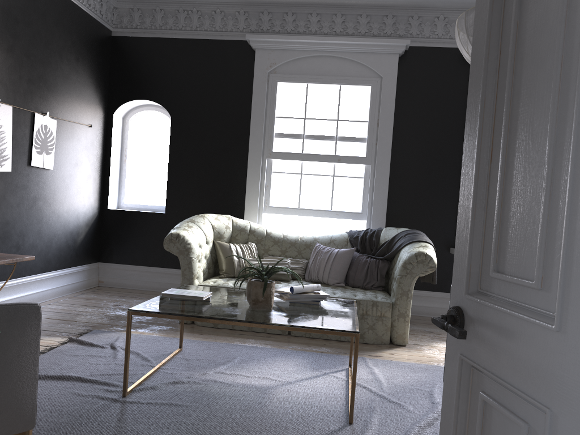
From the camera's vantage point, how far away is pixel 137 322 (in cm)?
511

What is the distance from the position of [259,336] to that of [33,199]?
114 inches

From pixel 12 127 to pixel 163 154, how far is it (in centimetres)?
239

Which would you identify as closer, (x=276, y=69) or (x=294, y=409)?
(x=294, y=409)

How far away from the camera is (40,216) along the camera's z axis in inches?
221

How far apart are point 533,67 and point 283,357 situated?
3480 millimetres

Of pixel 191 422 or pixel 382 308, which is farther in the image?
pixel 382 308

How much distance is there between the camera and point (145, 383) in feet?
11.2

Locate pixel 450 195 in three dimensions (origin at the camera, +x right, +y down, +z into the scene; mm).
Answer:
(2057, -410, 6457)

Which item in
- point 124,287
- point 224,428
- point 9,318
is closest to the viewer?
point 9,318

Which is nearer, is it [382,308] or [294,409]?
[294,409]

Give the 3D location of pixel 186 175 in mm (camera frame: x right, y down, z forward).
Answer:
(-1418, -713, 6850)

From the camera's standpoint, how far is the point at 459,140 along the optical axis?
6.42 metres

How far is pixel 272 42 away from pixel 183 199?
2373mm

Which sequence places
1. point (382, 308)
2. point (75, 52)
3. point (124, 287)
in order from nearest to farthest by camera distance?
point (382, 308) → point (75, 52) → point (124, 287)

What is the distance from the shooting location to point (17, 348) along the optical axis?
6.68 feet

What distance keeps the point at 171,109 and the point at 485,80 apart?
604cm

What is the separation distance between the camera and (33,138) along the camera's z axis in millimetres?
5386

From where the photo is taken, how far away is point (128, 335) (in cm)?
315

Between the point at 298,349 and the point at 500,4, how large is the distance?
367cm

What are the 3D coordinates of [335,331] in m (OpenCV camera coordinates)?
(0.27, 0.62, 3.00)

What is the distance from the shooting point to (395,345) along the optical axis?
4.96 m

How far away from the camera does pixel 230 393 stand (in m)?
3.36
